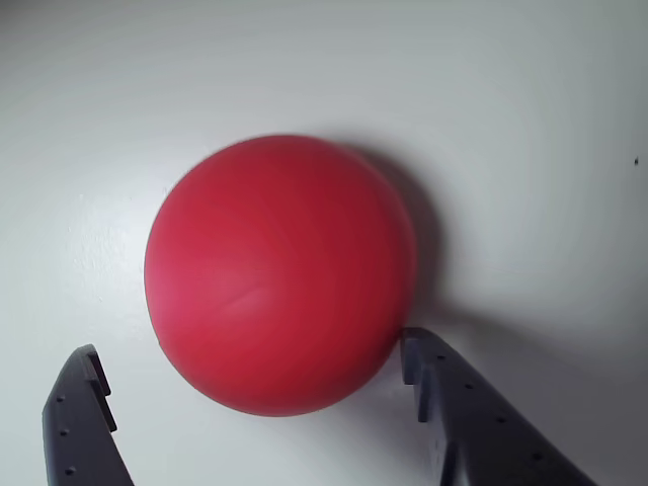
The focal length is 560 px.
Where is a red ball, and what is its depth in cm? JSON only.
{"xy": [279, 272], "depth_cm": 9.8}
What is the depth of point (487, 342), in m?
0.144
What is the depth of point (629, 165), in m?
0.142
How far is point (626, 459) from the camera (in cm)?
14.5
